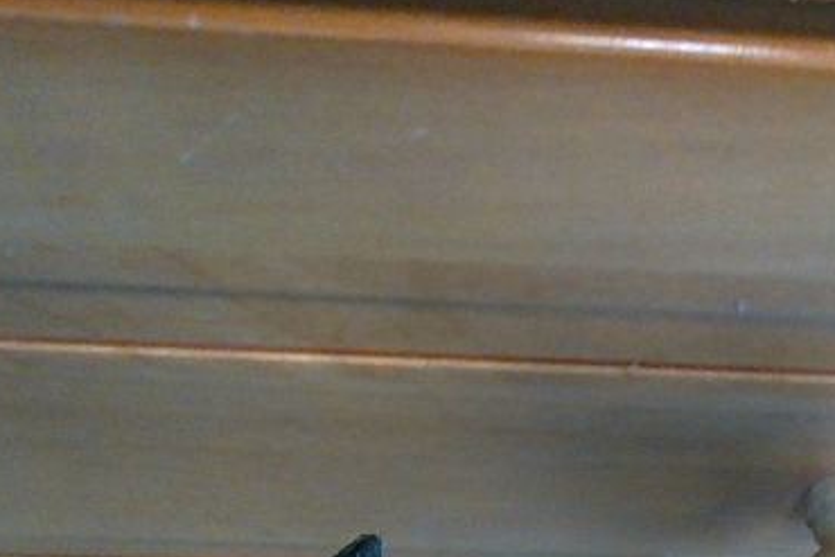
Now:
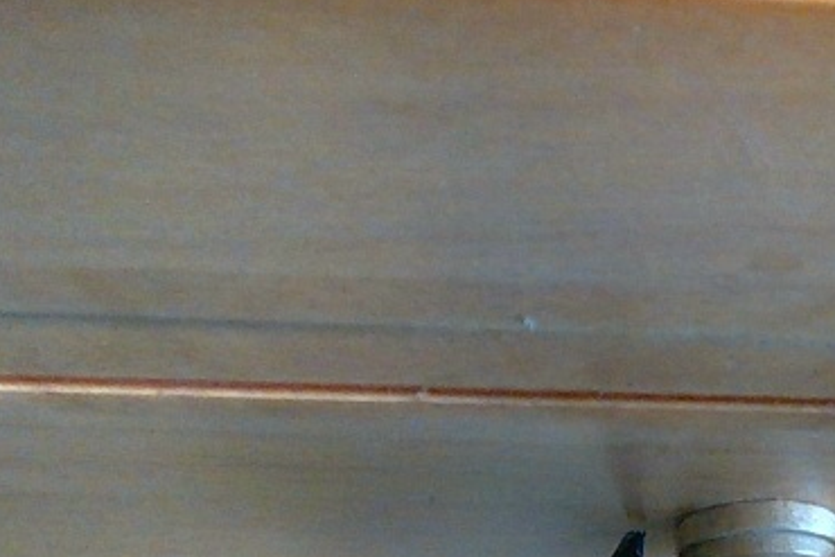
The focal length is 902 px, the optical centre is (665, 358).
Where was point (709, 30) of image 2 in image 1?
out of view
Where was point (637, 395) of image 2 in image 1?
[811, 367]
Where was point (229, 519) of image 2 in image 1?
[446, 476]
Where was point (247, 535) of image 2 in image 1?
[453, 492]
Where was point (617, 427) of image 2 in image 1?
[788, 394]
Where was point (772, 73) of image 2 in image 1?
out of view
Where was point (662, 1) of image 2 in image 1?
out of view
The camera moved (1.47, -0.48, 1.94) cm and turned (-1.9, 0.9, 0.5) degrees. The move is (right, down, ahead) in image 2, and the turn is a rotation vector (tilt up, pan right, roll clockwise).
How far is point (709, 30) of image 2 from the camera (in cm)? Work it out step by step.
Same point in image 1: out of view, so can't triangulate
Depth ≈ 3.9 cm
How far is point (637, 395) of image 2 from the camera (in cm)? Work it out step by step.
Same point in image 1: (811, 367)
Lens distortion: small
Corrected for the turn = (811, 367) rotated by (1.9, -0.9, -0.5) degrees = (796, 336)
Shift in x = 796 - 637 = 159 px
Pixels from centre = 796 - 665 = 131 px
Depth = (focal length · move right - pixels from centre · move ahead) / shift = (902 · 1.47 - 131 · 1.94) / 159 = (1325.94 - 254.14) / 159 = 1071.8 / 159 = 6.7 cm
